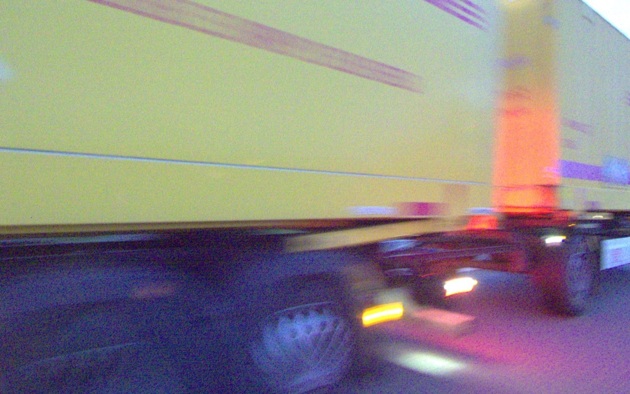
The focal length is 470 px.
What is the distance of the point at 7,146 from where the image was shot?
172cm

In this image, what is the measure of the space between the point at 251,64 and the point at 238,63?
0.10 meters

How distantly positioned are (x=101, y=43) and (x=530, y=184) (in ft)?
18.0

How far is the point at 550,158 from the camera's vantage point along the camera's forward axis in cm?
592

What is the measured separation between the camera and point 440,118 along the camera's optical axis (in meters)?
3.85

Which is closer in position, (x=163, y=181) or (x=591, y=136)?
(x=163, y=181)

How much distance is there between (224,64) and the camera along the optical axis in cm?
241

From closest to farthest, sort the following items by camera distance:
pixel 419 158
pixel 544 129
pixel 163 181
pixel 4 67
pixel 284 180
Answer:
pixel 4 67 → pixel 163 181 → pixel 284 180 → pixel 419 158 → pixel 544 129

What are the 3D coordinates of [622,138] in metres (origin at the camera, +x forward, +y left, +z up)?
(7.38, -4.59, 0.84)

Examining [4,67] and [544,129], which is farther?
[544,129]

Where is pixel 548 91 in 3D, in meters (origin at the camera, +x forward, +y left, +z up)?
(5.96, -2.84, 1.24)

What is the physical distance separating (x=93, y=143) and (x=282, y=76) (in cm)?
115

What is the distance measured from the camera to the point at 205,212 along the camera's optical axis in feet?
7.70

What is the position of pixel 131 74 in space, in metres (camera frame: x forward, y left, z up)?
(2.05, 0.82, 0.53)

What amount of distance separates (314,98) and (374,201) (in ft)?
2.80

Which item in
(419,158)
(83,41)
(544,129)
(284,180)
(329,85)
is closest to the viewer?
(83,41)

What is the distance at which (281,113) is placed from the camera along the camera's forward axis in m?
2.72

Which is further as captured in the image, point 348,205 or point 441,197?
point 441,197

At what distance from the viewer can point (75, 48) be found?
188 centimetres

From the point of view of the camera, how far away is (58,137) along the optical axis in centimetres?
186

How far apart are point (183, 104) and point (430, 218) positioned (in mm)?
2452

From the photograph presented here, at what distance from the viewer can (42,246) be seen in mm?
2406

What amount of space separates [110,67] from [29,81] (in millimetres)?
340
